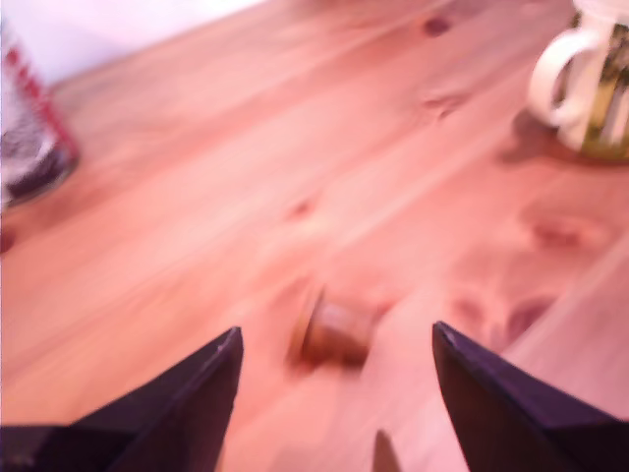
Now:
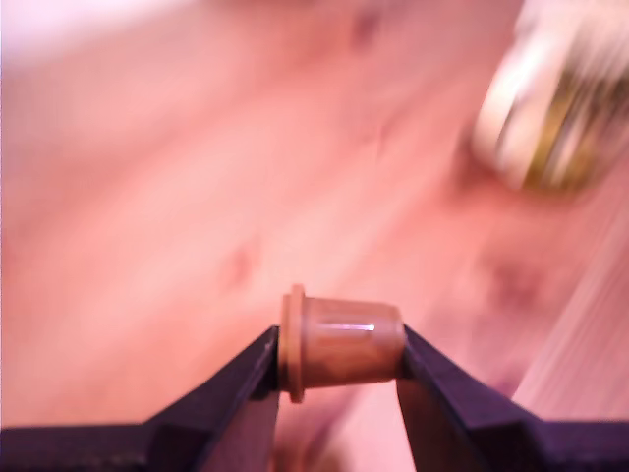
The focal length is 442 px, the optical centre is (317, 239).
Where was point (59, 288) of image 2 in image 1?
[159, 212]
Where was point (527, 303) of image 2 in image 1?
[566, 248]
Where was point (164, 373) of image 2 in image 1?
[235, 277]
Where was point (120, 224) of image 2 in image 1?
[210, 168]
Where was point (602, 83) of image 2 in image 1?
out of view
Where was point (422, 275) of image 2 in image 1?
[466, 220]
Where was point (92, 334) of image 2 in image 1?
[182, 246]
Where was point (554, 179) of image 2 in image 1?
[611, 143]
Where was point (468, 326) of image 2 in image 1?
[504, 263]
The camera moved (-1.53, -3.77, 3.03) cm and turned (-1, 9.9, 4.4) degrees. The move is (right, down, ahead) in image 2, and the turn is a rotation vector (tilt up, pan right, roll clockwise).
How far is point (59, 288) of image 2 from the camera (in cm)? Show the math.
Same point in image 1: (159, 212)
Lens distortion: small
Corrected for the turn = (159, 212) rotated by (1, -9.9, -4.4) degrees = (64, 218)
Disparity in y = 218 - 288 = -70 px
Pixels from centre = 218 - 239 = -21 px
Depth = (focal length * move down - pixels from centre * move ahead) / disparity = (442 * (-3.77) - (-21) * 3.03) / (-70) = (-1666.34 - (-63.63)) / (-70) = -1602.71 / (-70) = 22.9 cm
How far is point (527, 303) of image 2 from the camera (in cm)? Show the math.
Same point in image 1: (566, 248)
Lens distortion: small
Corrected for the turn = (566, 248) rotated by (1, -9.9, -4.4) degrees = (473, 225)
Disparity in y = 225 - 303 = -78 px
Pixels from centre = 225 - 239 = -14 px
Depth = (focal length * move down - pixels from centre * move ahead) / disparity = (442 * (-3.77) - (-14) * 3.03) / (-78) = (-1666.34 - (-42.42)) / (-78) = -1623.92 / (-78) = 20.8 cm
